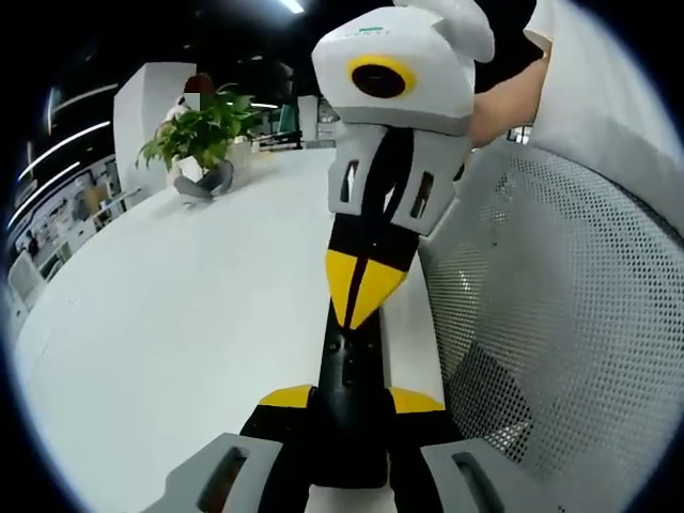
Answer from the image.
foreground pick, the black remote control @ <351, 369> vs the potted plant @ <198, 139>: the black remote control
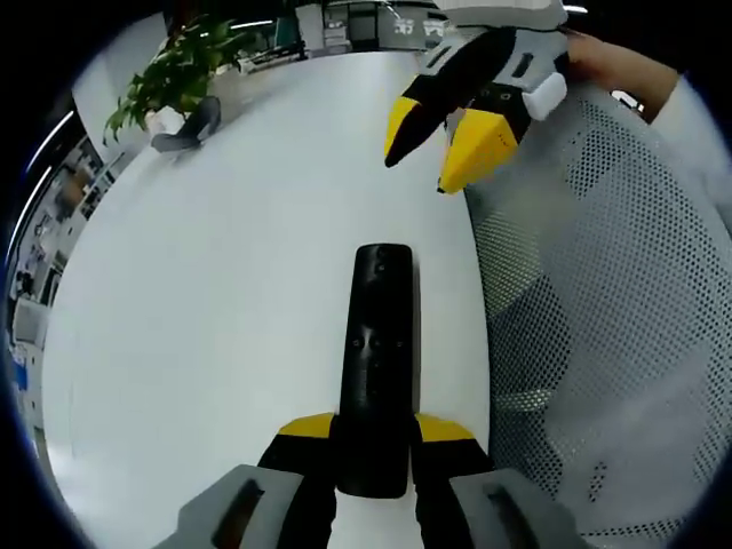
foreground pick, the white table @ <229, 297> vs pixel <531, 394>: pixel <531, 394>
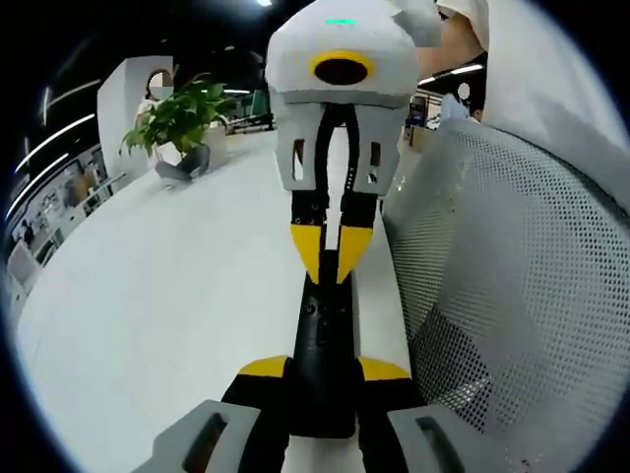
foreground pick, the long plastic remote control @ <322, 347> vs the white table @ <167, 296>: the long plastic remote control
